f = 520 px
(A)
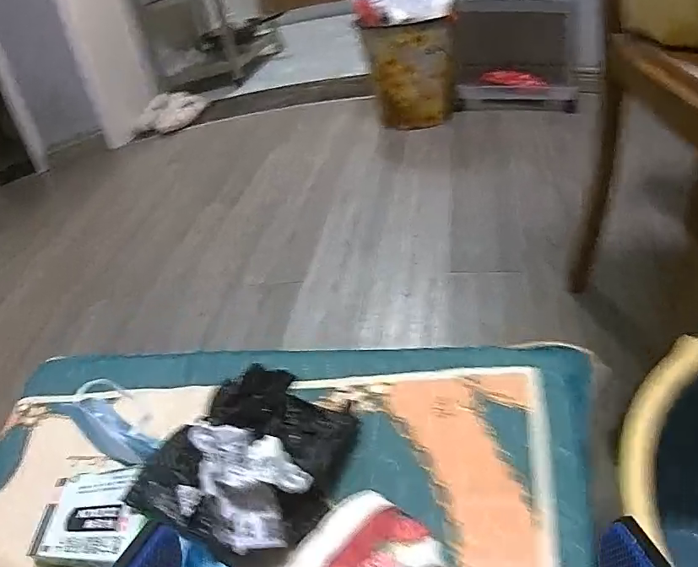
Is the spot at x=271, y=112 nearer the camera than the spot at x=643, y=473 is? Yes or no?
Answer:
no
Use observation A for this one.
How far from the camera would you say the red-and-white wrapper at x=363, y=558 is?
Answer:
I'd estimate 254 millimetres.
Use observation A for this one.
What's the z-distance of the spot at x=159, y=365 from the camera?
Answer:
Somewhere near 435 millimetres.
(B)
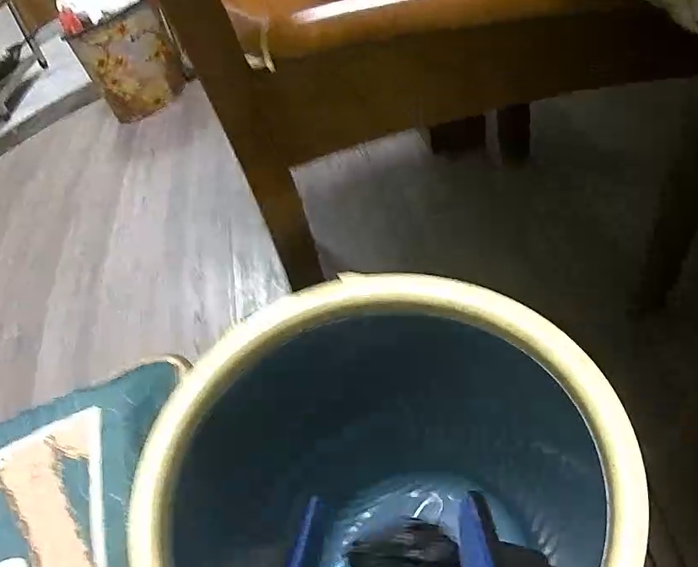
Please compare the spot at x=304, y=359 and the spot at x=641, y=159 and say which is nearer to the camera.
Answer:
Should be the spot at x=304, y=359.
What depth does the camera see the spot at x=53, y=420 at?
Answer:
It's 334 millimetres away.
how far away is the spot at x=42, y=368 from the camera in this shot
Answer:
The depth is 717 millimetres.
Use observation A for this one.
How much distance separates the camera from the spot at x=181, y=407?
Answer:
It's about 396 millimetres away.
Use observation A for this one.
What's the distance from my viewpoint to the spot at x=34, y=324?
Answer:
Approximately 995 millimetres.
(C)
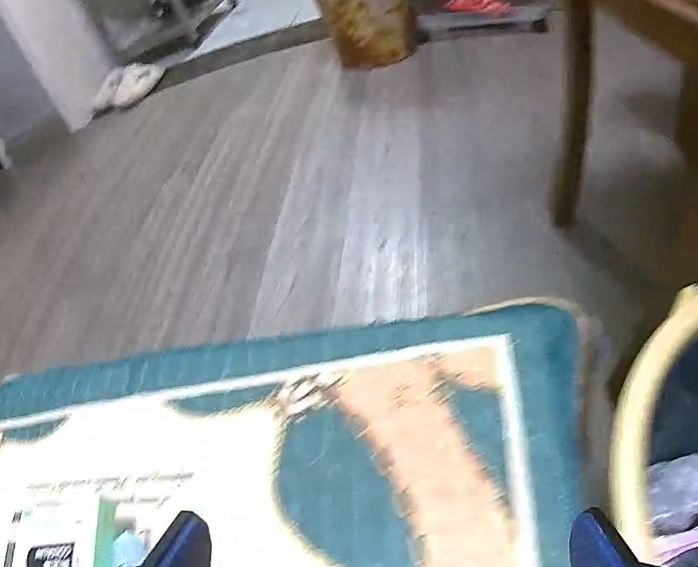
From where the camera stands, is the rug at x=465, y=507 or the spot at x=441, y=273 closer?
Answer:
It looks like the rug at x=465, y=507 is nearer.
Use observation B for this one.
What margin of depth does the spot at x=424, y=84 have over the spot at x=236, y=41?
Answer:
Depth difference is 40 millimetres.
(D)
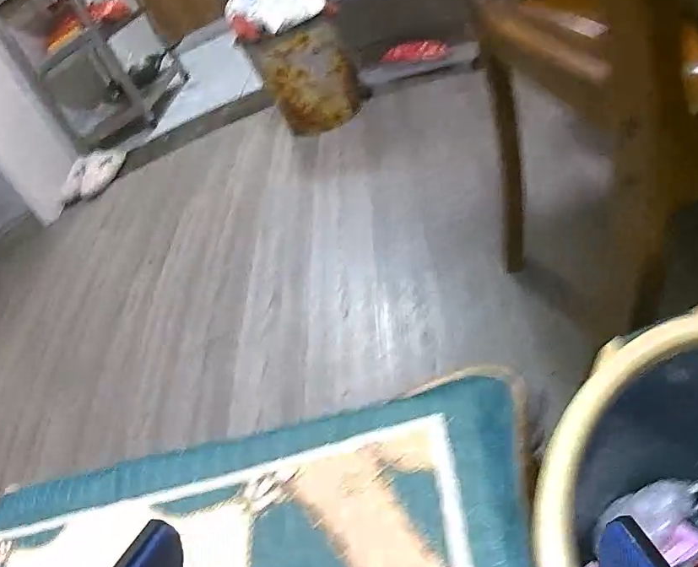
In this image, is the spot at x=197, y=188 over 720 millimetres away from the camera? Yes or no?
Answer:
yes
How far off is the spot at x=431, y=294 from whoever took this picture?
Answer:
I'd say 746 millimetres.
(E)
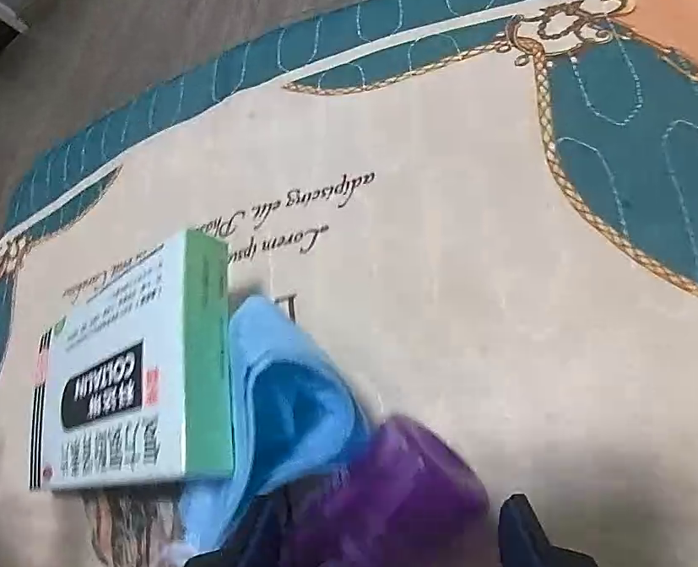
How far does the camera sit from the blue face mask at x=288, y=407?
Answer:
Maybe 121 millimetres.
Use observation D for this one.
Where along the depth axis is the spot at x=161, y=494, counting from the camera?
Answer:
The spot at x=161, y=494 sits about 369 millimetres away.
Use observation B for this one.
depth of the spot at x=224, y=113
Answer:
About 249 millimetres.
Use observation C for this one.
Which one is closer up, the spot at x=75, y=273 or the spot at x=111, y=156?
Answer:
It's the spot at x=75, y=273.
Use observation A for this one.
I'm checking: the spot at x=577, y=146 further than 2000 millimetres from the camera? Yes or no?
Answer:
no
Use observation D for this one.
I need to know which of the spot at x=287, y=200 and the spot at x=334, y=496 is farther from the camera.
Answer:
The more distant is the spot at x=287, y=200.
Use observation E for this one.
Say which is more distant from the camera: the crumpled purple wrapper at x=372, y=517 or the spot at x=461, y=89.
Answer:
The farther one is the spot at x=461, y=89.
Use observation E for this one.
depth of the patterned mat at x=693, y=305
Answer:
Estimated at 116 millimetres.
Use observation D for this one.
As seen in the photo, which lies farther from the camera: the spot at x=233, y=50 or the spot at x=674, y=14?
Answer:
I'd go with the spot at x=233, y=50.
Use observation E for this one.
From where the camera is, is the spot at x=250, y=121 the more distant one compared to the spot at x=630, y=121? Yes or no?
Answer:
yes
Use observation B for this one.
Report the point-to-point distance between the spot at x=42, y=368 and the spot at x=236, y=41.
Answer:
That's roughly 698 millimetres.
